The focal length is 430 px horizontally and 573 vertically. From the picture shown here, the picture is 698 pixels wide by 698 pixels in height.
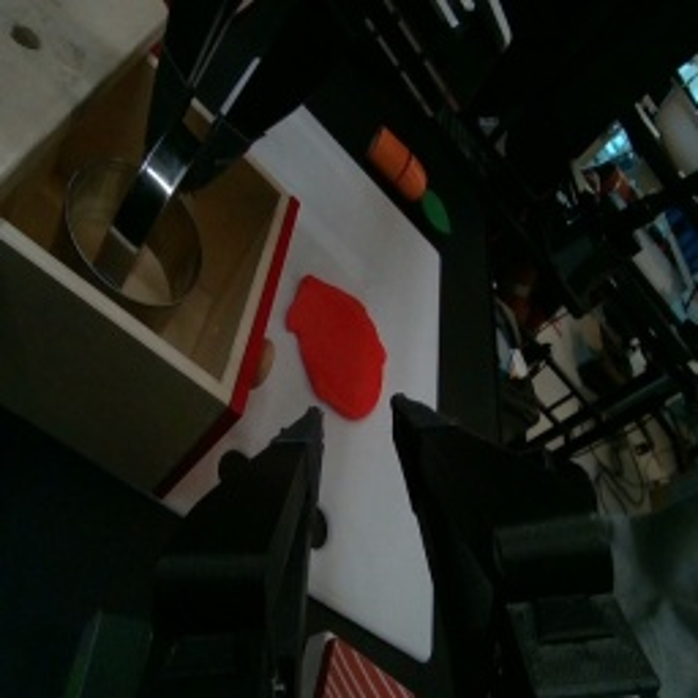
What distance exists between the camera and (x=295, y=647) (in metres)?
0.100

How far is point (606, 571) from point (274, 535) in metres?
0.058

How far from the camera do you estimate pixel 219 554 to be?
0.236 ft

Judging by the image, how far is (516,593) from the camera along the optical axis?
0.233 ft

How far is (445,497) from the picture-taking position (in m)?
0.096

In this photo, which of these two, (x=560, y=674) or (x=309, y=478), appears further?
(x=309, y=478)

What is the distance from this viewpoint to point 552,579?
71mm

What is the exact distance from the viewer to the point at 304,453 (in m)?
0.109

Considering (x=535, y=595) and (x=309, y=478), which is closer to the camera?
(x=535, y=595)

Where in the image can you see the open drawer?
(96,287)

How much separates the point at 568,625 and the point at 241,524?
5.8cm

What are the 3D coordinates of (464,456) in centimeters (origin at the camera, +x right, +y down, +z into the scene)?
(2.6, 1.8, 9.8)

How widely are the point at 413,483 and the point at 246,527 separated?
0.205ft

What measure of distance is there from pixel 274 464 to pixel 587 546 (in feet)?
0.217

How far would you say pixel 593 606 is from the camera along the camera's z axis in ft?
0.231

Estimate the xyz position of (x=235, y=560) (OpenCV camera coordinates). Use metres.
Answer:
(-0.019, 0.026, 0.071)

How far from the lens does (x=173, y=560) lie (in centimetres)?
7.1
